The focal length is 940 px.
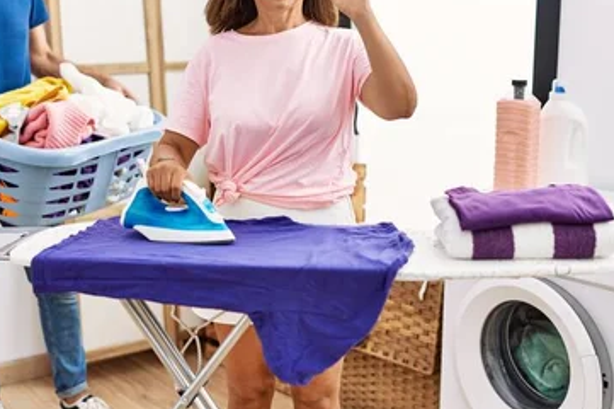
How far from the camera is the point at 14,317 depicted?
3.15 m

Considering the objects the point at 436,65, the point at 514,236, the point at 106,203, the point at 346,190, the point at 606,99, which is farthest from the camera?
the point at 436,65

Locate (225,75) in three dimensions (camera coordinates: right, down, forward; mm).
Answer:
(-156, -246, 1776)

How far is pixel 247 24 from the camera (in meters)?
1.84

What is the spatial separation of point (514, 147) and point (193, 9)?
4.82ft

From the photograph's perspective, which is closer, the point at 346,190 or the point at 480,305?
the point at 346,190

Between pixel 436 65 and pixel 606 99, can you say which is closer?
pixel 606 99

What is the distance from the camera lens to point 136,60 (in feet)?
10.8

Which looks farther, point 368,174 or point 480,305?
point 368,174

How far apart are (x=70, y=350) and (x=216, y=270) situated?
1580mm

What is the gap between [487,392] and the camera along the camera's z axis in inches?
94.8

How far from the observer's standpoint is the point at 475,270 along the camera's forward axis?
147 centimetres

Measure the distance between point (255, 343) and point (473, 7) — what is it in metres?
1.62

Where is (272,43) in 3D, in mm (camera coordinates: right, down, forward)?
(-64, -303, 1754)

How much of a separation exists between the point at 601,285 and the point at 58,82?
1355 mm

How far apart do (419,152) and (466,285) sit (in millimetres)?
870

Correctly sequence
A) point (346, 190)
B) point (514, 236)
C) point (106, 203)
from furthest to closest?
point (106, 203) → point (346, 190) → point (514, 236)

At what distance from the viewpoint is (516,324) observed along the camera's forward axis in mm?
2434

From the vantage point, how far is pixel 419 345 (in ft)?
8.81

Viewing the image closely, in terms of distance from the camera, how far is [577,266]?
1527mm

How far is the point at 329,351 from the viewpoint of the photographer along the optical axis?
1.42 m

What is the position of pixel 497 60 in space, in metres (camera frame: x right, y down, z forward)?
(0.59, -0.45, 2.93)

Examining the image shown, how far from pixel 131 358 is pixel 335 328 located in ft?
7.07
